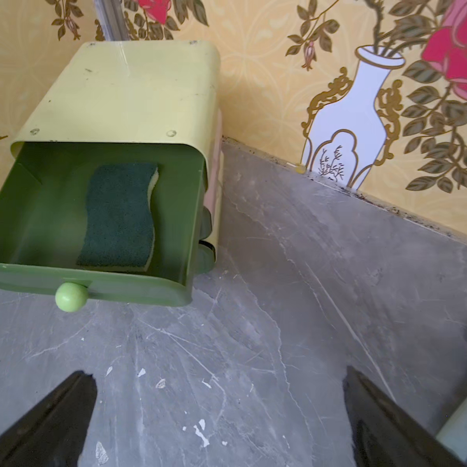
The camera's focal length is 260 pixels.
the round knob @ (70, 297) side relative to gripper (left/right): left
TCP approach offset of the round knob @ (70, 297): 10 cm
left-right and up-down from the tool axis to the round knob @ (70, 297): 11 cm left; 5 cm down
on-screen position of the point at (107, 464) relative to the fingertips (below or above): below
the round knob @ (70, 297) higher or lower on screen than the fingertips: higher
